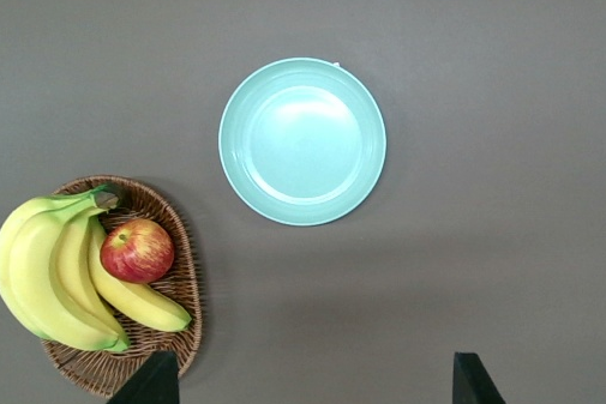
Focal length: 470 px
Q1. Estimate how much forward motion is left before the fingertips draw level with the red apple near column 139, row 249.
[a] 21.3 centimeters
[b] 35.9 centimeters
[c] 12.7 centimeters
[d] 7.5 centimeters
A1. b

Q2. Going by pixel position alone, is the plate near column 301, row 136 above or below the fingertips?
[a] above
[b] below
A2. a

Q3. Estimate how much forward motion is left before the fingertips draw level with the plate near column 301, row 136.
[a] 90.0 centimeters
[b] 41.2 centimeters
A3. b

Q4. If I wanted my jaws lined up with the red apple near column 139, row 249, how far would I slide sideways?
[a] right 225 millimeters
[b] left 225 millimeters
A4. b

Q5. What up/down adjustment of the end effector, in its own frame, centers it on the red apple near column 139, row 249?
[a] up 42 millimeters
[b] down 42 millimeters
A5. b

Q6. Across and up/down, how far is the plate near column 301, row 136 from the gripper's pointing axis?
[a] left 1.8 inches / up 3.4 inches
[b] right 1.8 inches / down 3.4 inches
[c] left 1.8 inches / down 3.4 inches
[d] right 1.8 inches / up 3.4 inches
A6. a

